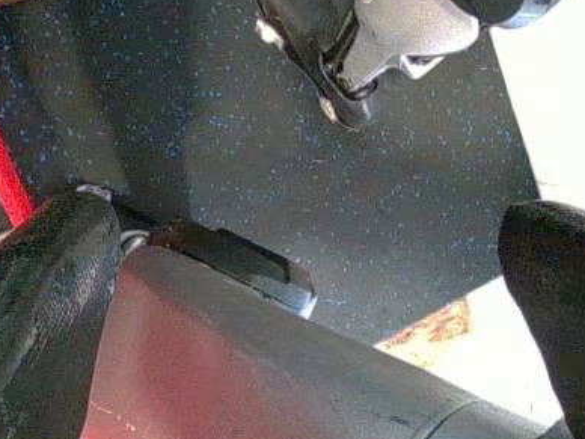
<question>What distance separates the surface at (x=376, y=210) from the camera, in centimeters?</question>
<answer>The surface at (x=376, y=210) sits about 73.7 centimeters away.</answer>
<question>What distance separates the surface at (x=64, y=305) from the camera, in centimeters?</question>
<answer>The surface at (x=64, y=305) sits about 7.2 centimeters away.</answer>
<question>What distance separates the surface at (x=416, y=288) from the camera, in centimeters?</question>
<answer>The surface at (x=416, y=288) sits about 77.6 centimeters away.</answer>
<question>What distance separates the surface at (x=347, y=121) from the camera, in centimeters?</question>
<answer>The surface at (x=347, y=121) sits about 68.5 centimeters away.</answer>
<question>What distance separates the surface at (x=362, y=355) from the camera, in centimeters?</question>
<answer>The surface at (x=362, y=355) sits about 14.0 centimeters away.</answer>
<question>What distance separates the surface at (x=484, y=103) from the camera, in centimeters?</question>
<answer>The surface at (x=484, y=103) sits about 74.7 centimeters away.</answer>
